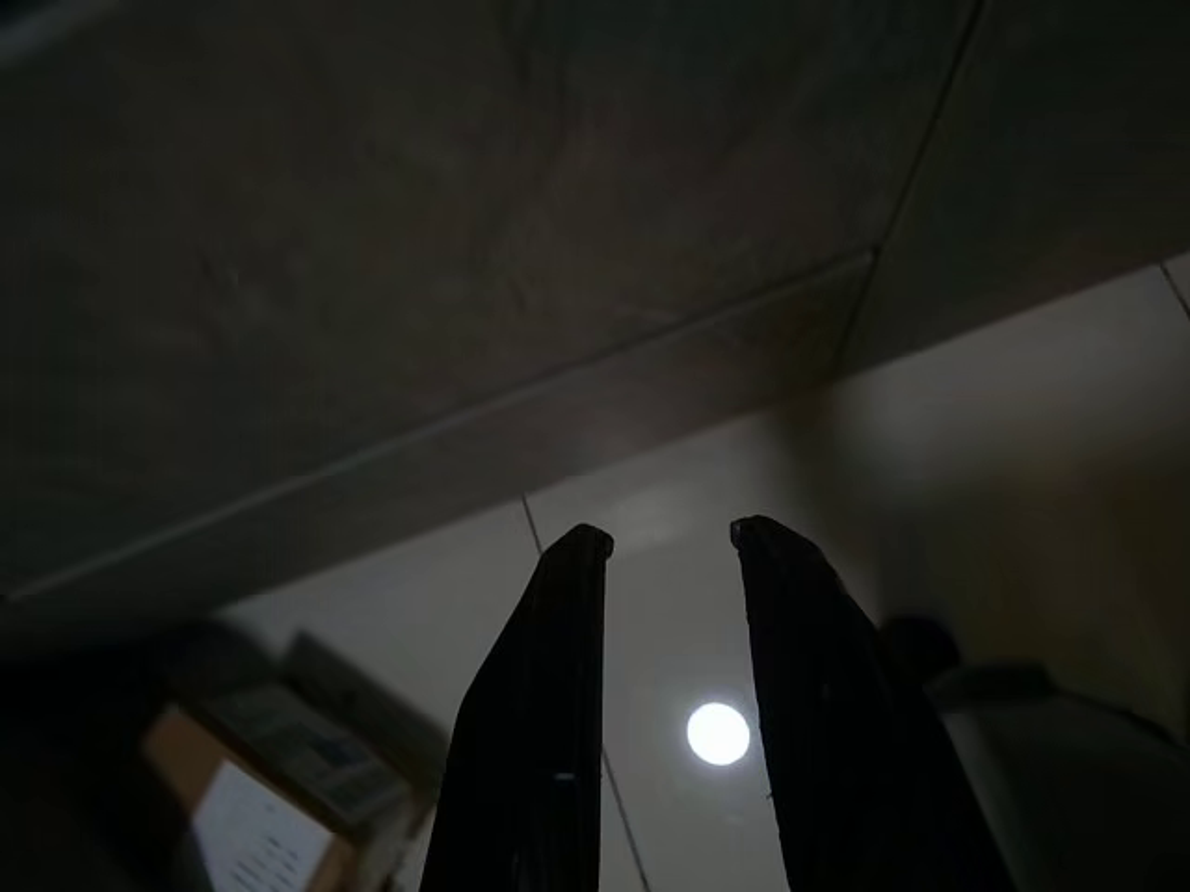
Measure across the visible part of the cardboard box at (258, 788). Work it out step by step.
Actual size ≈ 18.1 cm
Edge pixels: (170, 788), (408, 788)
Size in the image = 408 - 170 = 238 px
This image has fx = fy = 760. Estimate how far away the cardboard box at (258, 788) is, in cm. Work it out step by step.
Distance = focal length · actual size / size in the image = 760 · 18.1 / 238 = 57.8 cm
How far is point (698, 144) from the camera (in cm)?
22.5
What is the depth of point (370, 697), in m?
0.745
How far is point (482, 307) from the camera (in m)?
0.278
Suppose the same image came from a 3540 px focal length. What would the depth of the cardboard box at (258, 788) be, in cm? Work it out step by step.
Distance = focal length · actual size / size in the image = 3540 · 18.1 / 238 = 269.2 cm
